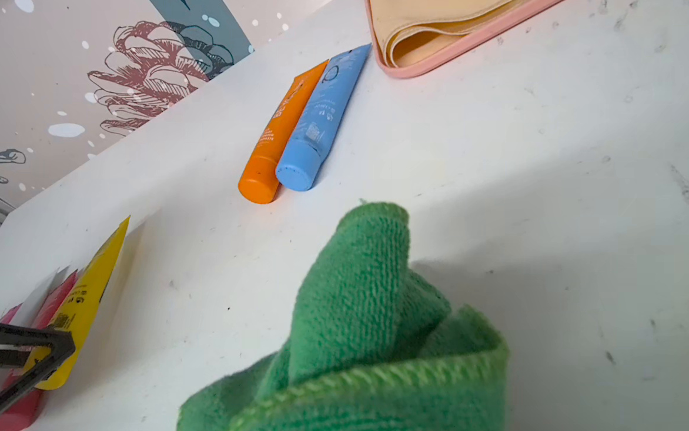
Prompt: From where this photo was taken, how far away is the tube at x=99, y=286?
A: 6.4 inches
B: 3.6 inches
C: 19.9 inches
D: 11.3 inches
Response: D

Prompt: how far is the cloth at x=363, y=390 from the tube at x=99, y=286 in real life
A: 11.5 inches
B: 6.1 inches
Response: A

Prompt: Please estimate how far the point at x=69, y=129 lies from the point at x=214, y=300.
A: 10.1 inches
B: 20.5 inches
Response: B

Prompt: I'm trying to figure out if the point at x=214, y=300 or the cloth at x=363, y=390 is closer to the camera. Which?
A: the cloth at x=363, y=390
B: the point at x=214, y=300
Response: A

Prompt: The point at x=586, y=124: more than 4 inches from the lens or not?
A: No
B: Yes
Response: B

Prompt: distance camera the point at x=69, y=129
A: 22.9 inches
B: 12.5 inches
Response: A

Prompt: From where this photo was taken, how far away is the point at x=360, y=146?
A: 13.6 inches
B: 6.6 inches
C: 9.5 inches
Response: C

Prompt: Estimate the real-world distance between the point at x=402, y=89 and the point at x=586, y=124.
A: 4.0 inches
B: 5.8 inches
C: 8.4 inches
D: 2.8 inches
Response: A

